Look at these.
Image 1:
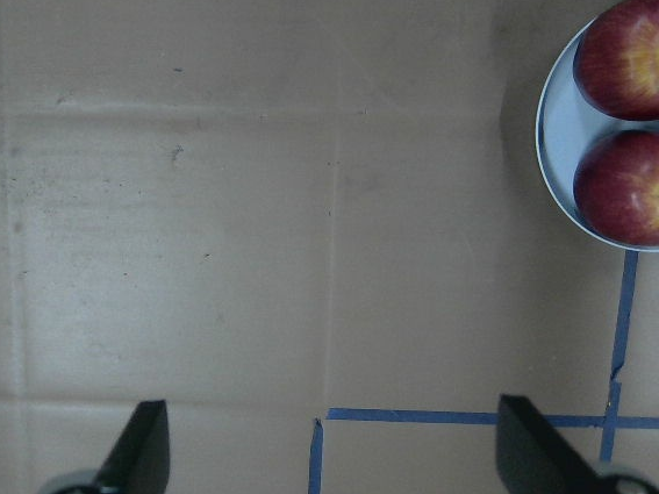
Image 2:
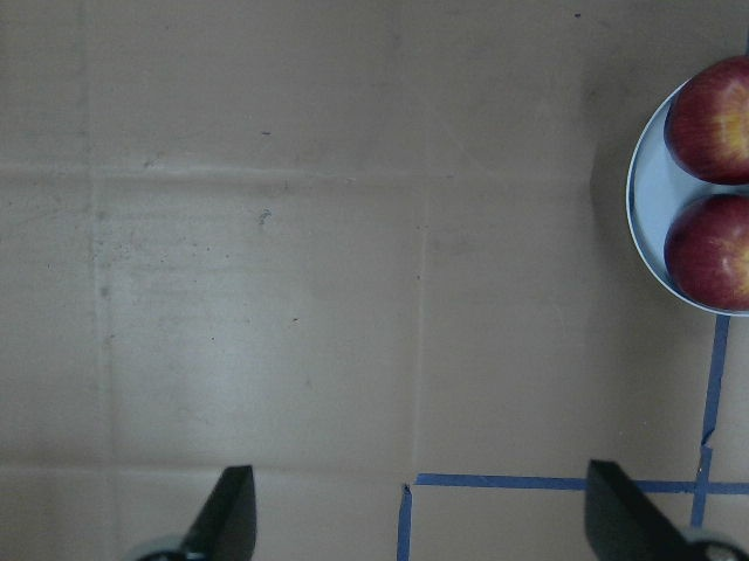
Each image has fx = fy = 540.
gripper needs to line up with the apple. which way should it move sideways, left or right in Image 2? right
